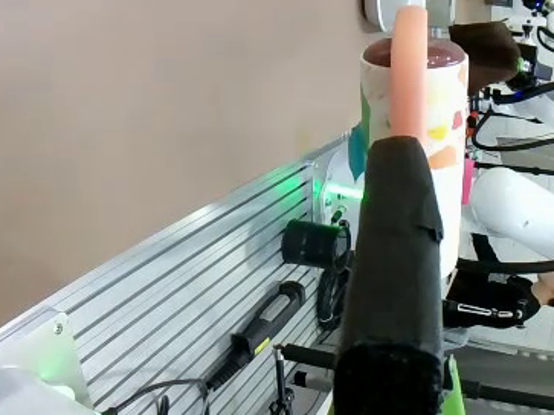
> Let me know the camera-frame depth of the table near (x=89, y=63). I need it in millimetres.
Approximately 335mm
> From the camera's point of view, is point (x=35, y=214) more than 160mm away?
Yes
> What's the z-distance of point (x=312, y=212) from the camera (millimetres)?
Approximately 1046mm
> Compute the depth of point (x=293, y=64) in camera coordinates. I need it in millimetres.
Approximately 590mm
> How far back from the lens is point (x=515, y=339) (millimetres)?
Approximately 4253mm
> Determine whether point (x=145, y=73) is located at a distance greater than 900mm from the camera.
No
